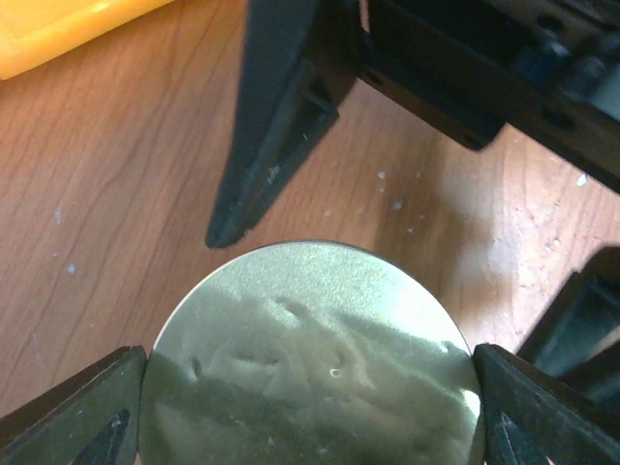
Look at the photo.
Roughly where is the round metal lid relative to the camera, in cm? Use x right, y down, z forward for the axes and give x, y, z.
(0.1, 2.8, 9.0)
